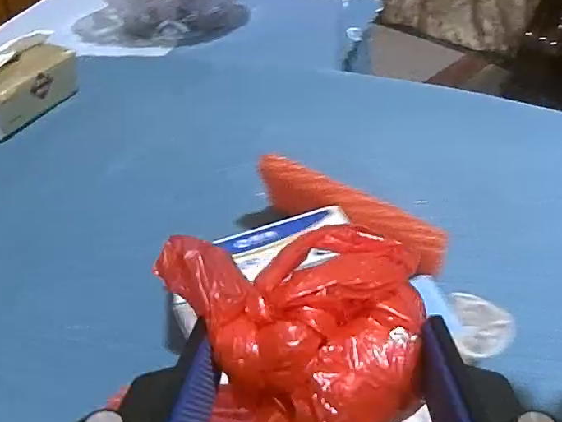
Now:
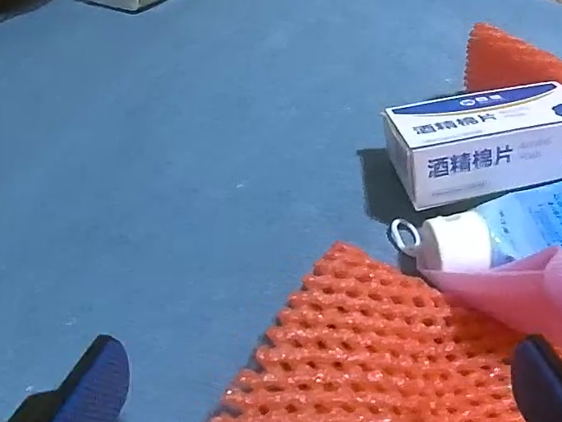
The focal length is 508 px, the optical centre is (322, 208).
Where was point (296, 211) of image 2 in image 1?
[110, 350]
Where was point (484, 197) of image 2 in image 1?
hidden
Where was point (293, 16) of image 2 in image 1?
[134, 136]
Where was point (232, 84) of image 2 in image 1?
[72, 222]
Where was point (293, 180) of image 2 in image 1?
[111, 320]
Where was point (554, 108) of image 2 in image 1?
hidden
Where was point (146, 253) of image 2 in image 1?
[2, 392]
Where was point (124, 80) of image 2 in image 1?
out of view
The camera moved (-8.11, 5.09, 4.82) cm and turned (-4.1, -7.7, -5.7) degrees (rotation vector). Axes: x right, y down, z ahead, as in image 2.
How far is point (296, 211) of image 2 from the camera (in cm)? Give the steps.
Match in image 1: (110, 350)
Lens distortion: too large to triangulate
Depth: about 24.5 cm
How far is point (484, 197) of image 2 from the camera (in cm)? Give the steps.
Match in image 1: hidden, so can't triangulate
Depth: about 22.6 cm
